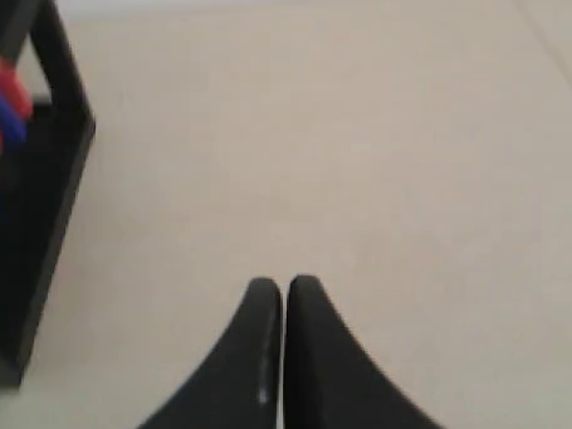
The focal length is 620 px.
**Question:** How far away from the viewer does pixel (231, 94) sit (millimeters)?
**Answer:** I'd say 526 mm.

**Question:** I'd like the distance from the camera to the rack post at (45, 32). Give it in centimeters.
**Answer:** I'd say 38.7 cm.

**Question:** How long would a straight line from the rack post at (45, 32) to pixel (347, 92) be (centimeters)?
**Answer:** Roughly 25.4 cm in a straight line.

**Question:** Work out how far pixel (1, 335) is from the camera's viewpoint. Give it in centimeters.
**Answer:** Looks like 38.4 cm.

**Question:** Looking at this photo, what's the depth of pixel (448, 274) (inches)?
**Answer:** Maybe 17.6 in.

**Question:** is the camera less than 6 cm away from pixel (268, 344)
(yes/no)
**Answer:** no

